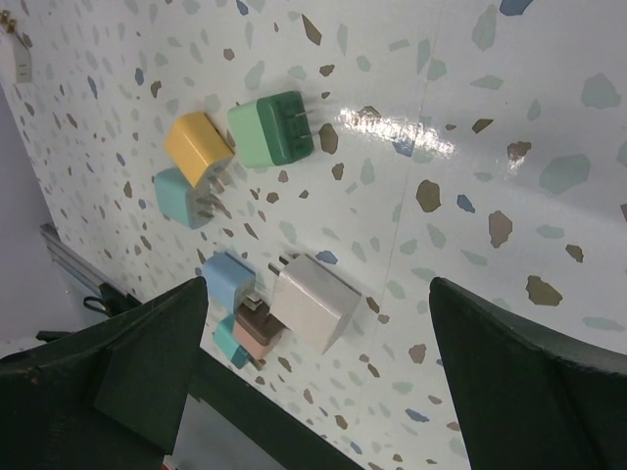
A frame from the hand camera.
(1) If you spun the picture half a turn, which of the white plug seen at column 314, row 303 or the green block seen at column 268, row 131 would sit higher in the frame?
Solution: the white plug
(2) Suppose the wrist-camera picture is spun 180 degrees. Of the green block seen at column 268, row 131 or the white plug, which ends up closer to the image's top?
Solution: the white plug
